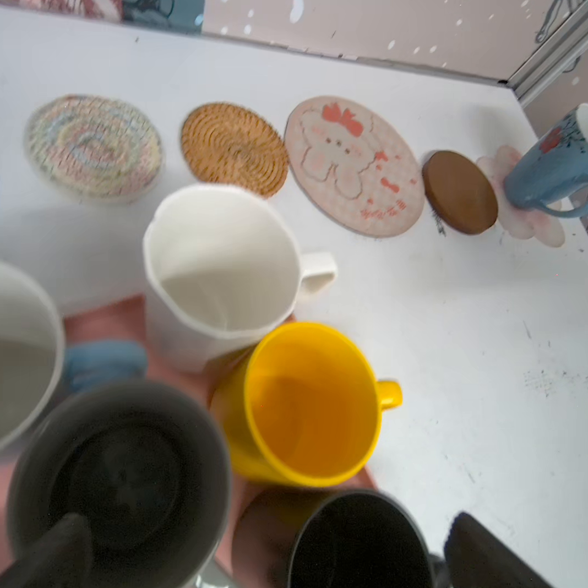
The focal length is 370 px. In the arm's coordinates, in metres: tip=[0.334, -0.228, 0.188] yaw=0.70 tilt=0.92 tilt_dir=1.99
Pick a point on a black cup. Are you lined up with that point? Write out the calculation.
Black cup: pixel (350, 575)
Going straight down, the gripper lands at: (199, 516)
Offset right in the picture ≈ 0.113 m
Offset up in the picture ≈ -0.038 m
Picture right, in the arm's axes = (cos(yaw), sin(yaw)) = (cos(0.70), sin(0.70)) = (0.765, 0.644)
Picture up, in the arm's axes = (-sin(yaw), cos(yaw)) = (-0.644, 0.765)
Move = offset right × picture right + offset up × picture up = 0.113 × (0.765, 0.644) + (-0.038) × (-0.644, 0.765) = (0.111, 0.044) m
New position = tip + move = (0.334, -0.228) + (0.111, 0.044) = (0.445, -0.184) m
Distance to move = √(0.111² + 0.044²) = 0.119 m
Lined up (within 0.02 m)? 0.119 ≥ 0.02, so no
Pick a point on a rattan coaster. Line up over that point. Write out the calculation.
Rattan coaster: pixel (232, 146)
Going straight down, the gripper lands at: (199, 516)
Offset right in the picture ≈ 0.030 m
Offset up in the picture ≈ 0.298 m
Picture right, in the arm's axes = (cos(yaw), sin(yaw)) = (cos(0.70), sin(0.70)) = (0.765, 0.644)
Picture up, in the arm's axes = (-sin(yaw), cos(yaw)) = (-0.644, 0.765)
Move = offset right × picture right + offset up × picture up = 0.030 × (0.765, 0.644) + 0.298 × (-0.644, 0.765) = (-0.169, 0.247) m
New position = tip + move = (0.334, -0.228) + (-0.169, 0.247) = (0.165, 0.019) m
Distance to move = √((-0.169)² + 0.247²) = 0.299 m
Lined up already (within 0.02 m)? 0.299 ≥ 0.02, so no
